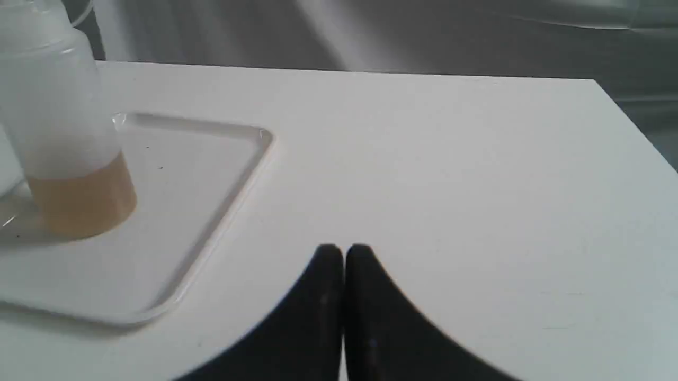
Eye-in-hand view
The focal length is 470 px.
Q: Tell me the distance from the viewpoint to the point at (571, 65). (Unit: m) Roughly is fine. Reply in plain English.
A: The point at (571, 65) sits 1.09 metres from the camera.
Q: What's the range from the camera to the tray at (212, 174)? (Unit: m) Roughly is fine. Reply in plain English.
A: From the lens, the tray at (212, 174) is about 0.45 metres away.
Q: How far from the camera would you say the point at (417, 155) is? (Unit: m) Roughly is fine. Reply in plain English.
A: The point at (417, 155) lies at roughly 0.50 metres from the camera.
